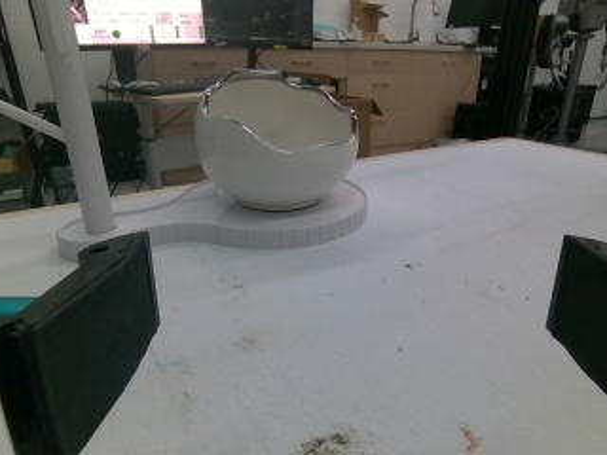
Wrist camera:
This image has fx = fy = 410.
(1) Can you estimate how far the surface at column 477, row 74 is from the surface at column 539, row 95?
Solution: About 60.3 centimetres
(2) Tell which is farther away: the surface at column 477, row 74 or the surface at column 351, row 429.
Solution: The surface at column 477, row 74
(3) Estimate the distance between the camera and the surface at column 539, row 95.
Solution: About 346.7 centimetres
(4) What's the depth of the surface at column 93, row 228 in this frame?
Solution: About 30.1 centimetres
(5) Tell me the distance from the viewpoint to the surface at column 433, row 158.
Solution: About 56.9 centimetres
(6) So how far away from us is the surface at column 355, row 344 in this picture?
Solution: About 20.7 centimetres
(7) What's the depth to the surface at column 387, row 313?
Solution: About 23.0 centimetres
